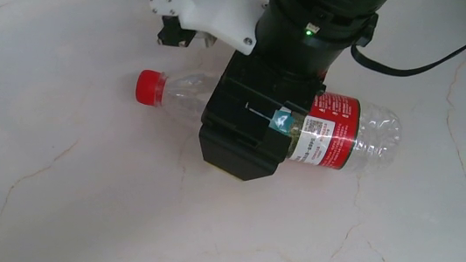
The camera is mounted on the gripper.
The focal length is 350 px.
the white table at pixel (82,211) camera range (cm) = 30.5
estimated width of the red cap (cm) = 2.4
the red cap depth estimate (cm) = 30.7
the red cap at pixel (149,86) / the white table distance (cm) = 12.6
